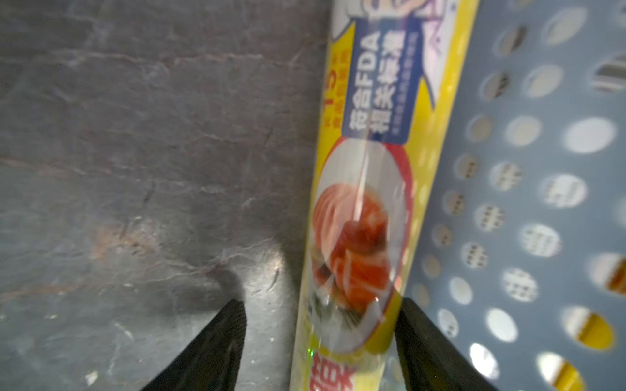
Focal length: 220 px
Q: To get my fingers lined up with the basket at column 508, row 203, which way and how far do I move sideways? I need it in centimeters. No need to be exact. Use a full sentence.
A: The lateral move that lines the hand up with the basket at column 508, row 203 is 6 cm to the right.
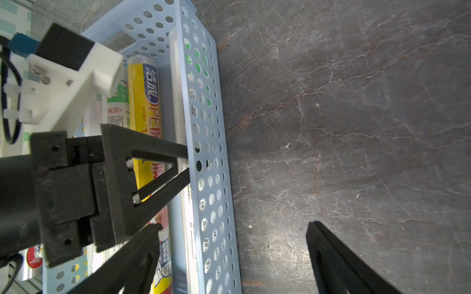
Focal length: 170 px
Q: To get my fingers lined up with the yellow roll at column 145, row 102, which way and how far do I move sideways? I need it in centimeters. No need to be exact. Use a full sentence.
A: The lateral move that lines the hand up with the yellow roll at column 145, row 102 is 12 cm to the left.
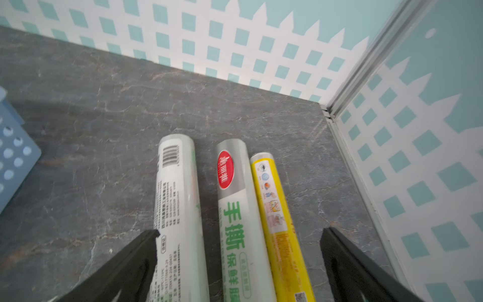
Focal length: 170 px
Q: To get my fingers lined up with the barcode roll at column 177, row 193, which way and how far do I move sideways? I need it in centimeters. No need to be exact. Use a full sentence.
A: The lateral move that lines the hand up with the barcode roll at column 177, row 193 is 7 cm to the left.
